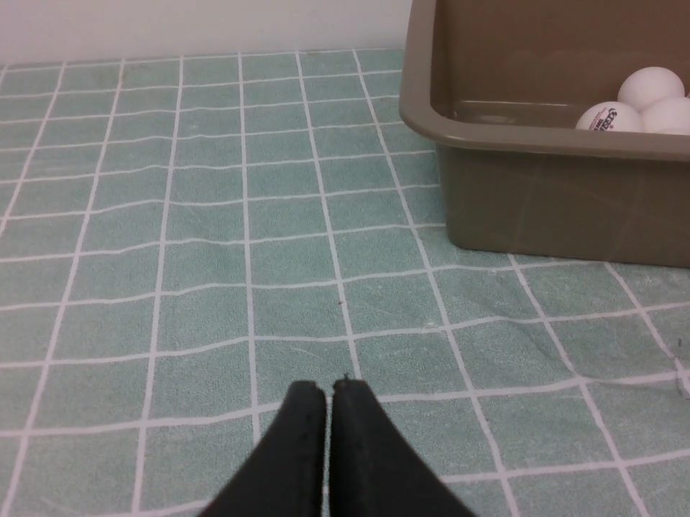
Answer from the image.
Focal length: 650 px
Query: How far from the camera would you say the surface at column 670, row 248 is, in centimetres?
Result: Roughly 33 cm.
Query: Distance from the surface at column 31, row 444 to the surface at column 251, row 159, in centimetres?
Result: I get 23 cm.
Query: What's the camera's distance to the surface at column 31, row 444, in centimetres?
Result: Looks like 26 cm.
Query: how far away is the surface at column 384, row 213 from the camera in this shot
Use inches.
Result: It's about 15 in away.
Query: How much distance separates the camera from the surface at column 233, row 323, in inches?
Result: The camera is 12 in from the surface at column 233, row 323.
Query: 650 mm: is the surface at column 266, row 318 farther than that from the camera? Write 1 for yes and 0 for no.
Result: 0
